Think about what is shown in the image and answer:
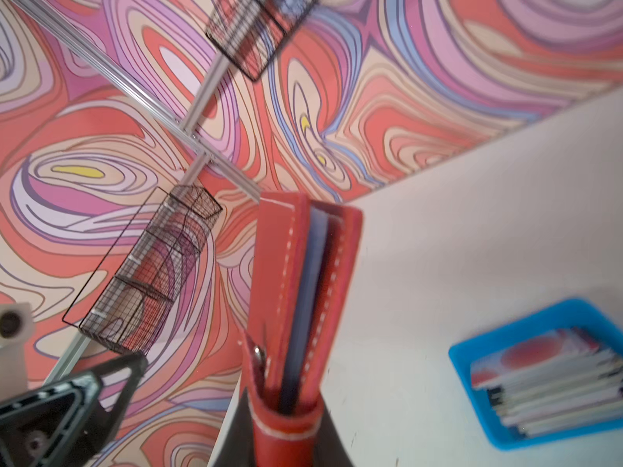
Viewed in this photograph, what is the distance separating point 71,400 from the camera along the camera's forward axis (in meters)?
0.157

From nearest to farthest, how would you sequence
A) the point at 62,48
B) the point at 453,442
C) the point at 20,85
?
the point at 453,442, the point at 20,85, the point at 62,48

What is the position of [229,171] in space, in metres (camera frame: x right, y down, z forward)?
(-0.271, -0.188, 0.815)

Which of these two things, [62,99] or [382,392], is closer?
[382,392]

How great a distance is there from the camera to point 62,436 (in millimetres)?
145

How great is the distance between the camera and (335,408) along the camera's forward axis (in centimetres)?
43.6

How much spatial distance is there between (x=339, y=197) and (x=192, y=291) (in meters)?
0.494

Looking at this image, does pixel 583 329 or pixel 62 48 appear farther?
pixel 62 48

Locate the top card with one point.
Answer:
[535,355]

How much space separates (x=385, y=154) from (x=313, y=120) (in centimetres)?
18.8

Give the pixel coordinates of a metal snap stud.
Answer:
[258,352]

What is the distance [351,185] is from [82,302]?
707mm

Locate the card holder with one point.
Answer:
(296, 283)

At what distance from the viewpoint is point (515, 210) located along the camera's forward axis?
420 mm

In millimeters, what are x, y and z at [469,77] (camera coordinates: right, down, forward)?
(262, -249, 487)

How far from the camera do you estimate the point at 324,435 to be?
0.063 meters

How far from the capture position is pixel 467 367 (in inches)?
12.88

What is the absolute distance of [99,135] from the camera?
0.596 m

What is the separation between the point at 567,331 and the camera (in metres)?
0.295

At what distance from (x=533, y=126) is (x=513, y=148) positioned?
4.4 centimetres
